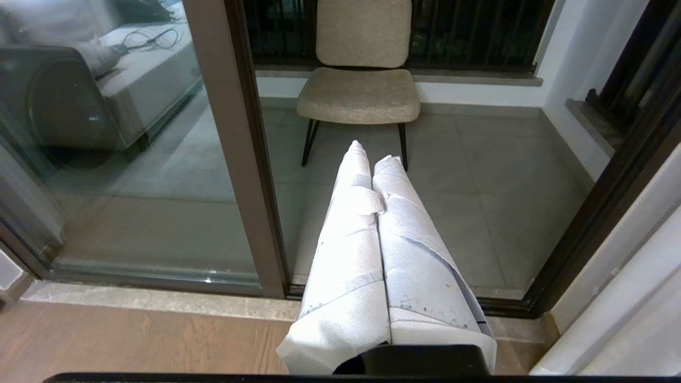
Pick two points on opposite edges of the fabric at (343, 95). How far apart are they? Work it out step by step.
Physical size ≈ 62.0 cm
Edge pixels: (299, 95), (418, 97)
Apparent size = √((418 - 299)² + (97 - 95)²) = 119 px
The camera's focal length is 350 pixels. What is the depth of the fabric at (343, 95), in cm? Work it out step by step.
Depth = focal length × physical size / apparent size = 350 × 62.0 / 119 = 182.4 cm
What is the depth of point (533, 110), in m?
2.229
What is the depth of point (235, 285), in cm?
128.8
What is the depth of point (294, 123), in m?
2.189
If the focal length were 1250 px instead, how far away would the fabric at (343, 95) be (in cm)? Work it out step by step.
Depth = focal length × physical size / apparent size = 1250 × 62.0 / 119 = 651.3 cm
